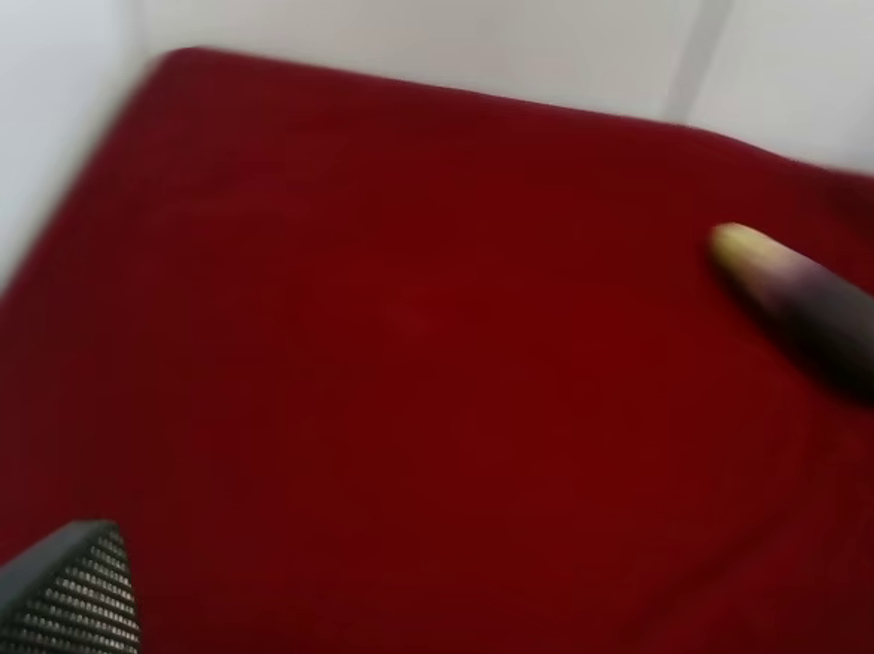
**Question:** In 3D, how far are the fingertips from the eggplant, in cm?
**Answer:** 41.7 cm

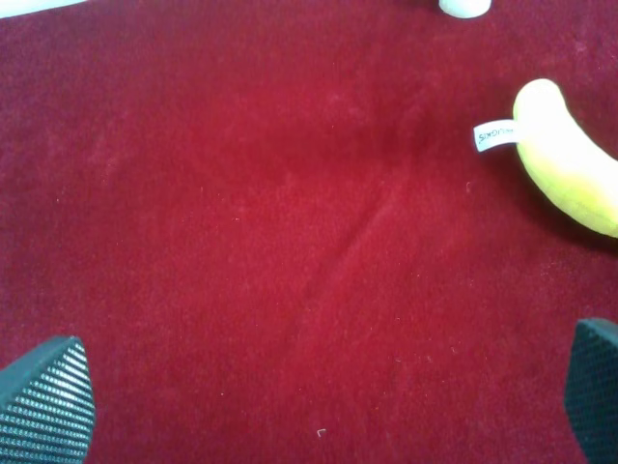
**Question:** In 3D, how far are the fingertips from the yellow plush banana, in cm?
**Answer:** 36.4 cm

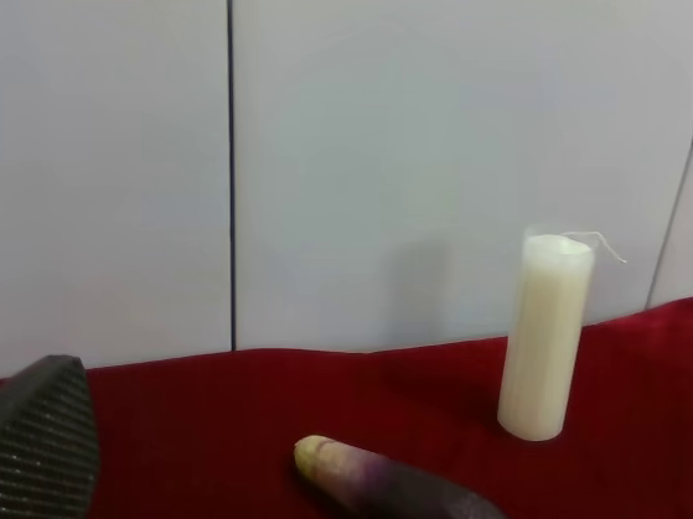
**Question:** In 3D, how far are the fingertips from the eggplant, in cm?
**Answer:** 35.6 cm

